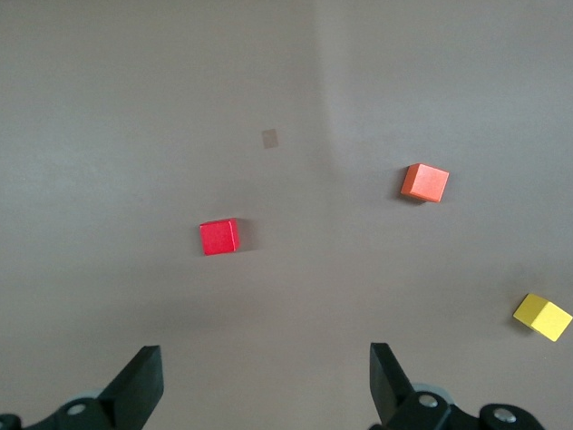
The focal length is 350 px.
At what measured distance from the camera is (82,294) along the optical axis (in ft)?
1.966

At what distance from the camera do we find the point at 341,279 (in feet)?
1.962

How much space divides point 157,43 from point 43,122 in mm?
227

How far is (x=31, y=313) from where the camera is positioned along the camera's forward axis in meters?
0.602

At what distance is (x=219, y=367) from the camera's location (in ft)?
1.996

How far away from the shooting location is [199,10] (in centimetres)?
56.7

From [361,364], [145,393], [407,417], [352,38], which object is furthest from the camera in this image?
[361,364]

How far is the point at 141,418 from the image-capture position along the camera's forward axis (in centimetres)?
12.8

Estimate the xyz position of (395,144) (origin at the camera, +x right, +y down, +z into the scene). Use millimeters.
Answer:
(182, -117, 583)

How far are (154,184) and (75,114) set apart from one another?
0.562 ft

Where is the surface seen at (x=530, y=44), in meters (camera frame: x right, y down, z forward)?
(0.402, -0.280, 0.571)

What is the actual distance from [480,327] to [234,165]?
0.509 meters

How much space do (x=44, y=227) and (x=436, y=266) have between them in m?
0.668

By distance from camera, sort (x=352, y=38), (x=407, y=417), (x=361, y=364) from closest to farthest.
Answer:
(x=407, y=417) < (x=352, y=38) < (x=361, y=364)

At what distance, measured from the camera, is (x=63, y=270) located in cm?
59.7

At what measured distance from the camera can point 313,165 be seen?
585mm

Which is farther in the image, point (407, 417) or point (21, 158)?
point (21, 158)

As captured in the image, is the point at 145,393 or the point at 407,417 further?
the point at 145,393

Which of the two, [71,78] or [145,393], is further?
[71,78]

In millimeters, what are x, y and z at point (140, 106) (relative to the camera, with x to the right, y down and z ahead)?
(-239, -178, 578)

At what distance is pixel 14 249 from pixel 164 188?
27.8 centimetres

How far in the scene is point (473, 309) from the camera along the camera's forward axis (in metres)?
0.602

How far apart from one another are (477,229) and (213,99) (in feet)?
1.620
